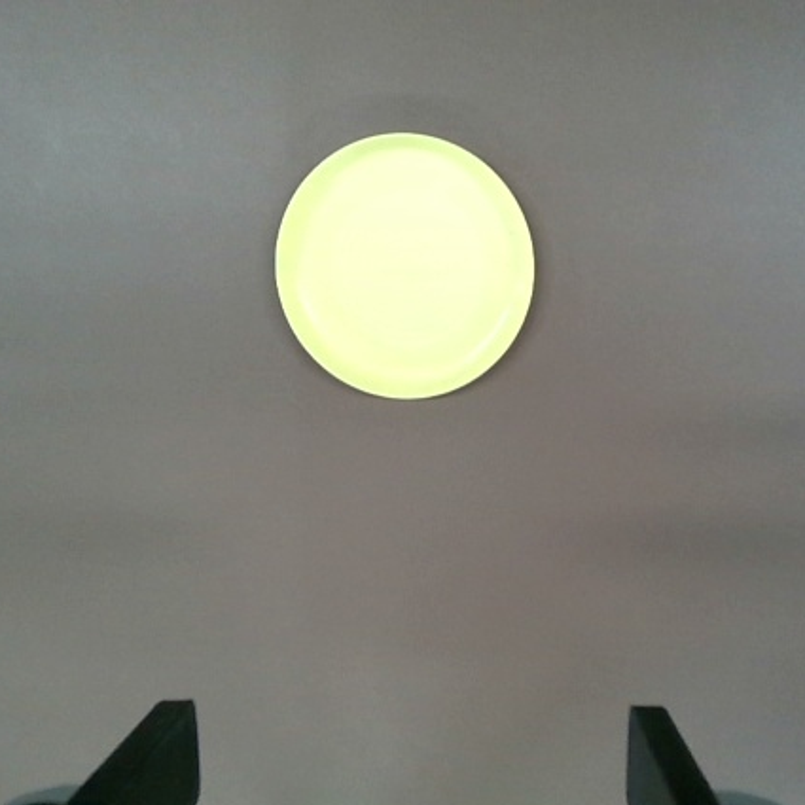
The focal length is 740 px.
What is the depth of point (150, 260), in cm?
54.2
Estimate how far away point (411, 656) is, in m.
0.630
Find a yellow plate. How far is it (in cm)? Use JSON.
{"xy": [402, 250], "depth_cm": 53.6}
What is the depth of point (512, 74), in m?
0.508
